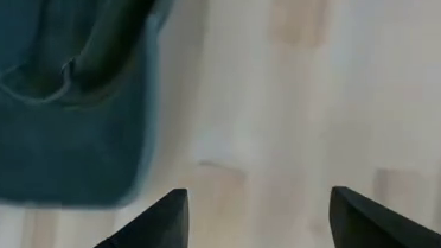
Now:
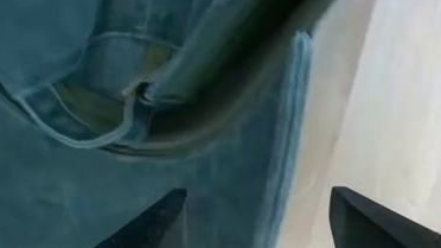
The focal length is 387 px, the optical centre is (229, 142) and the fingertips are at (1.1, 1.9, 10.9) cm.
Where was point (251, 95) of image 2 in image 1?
[135, 55]
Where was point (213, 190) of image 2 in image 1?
[122, 119]
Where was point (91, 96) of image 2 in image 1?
[41, 72]
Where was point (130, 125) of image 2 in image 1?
[69, 86]
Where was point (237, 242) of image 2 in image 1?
[134, 152]
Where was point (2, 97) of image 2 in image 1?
out of view
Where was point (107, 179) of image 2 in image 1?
[58, 124]
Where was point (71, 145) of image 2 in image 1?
[32, 104]
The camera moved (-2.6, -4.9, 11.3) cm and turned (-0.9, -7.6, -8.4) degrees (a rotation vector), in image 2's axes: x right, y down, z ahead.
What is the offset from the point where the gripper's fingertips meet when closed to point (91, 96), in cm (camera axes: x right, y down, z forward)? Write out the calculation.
In image 1: (41, 72)
Lens distortion: small
With the camera's turn undone = (41, 72) rotated by (0.9, 7.6, 8.4) degrees = (112, 48)
Parallax in y = 48 − 96 = -48 px
Pixels from centre = 48 − 142 = -94 px
Depth = (focal length × move down − pixels from centre × move ahead) / parallax = (387 × (-4.9) − (-94) × 11.3) / (-48) = (-1896.3 − (-1062.2)) / (-48) = -834.1 / (-48) = 17.4 cm
Right of the camera = (x − centre x) × depth / focal length = (91 − 229) × 17.4 / 387 = -6.2 cm
Down from the camera = (y − centre y) × depth / focal length = (96 − 142) × 17.4 / 387 = -2.1 cm
Offset = (right, down, depth) − fingertips = (-6.2, -2.1, 17.4) − (1.1, 1.9, 10.9) = (-7.3, -4.0, 6.5) cm
Between the fingers? no
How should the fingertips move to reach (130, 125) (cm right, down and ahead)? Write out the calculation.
In image 1: (69, 86)
Lens distortion: small
With the camera's turn undone = (69, 86) rotated by (0.9, 7.6, 8.4) degrees = (136, 64)
Parallax in y = 64 − 125 = -61 px
Pixels from centre = 64 − 142 = -78 px
Depth = (focal length × move down − pixels from centre × move ahead) / parallax = (387 × (-4.9) − (-78) × 11.3) / (-61) = (-1896.3 − (-881.4)) / (-61) = -1014.9 / (-61) = 16.6 cm
Right of the camera = (x − centre x) × depth / focal length = (130 − 229) × 16.6 / 387 = -4.2 cm
Down from the camera = (y − centre y) × depth / focal length = (125 − 142) × 16.6 / 387 = -0.7 cm
Offset = (right, down, depth) − fingertips = (-4.2, -0.7, 16.6) − (1.1, 1.9, 10.9) = (-5.3, -2.6, 5.7) cm
Between the fingers? no
